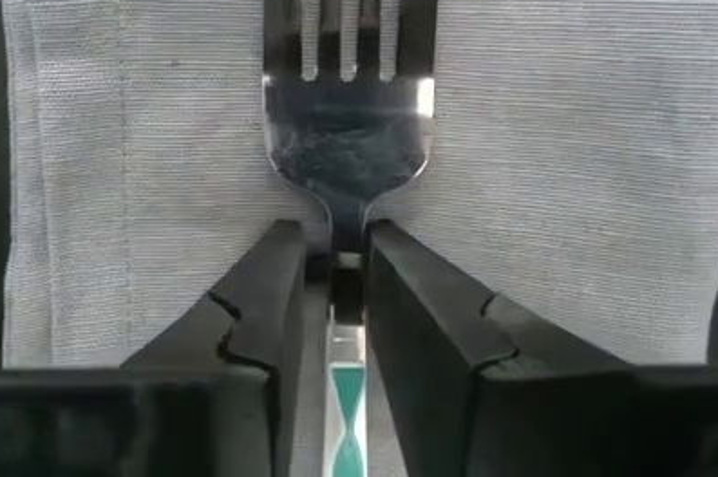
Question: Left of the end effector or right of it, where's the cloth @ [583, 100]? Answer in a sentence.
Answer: Relative to my fingers, the cloth @ [583, 100] is on my right.

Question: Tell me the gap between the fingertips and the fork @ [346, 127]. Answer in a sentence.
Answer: Measured at the fingertips, my distance to the fork @ [346, 127] is 1.0 in.

